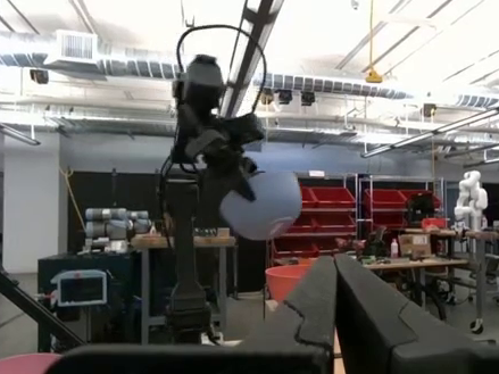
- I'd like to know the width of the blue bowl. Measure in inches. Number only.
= 5.4
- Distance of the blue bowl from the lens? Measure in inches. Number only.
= 23.9
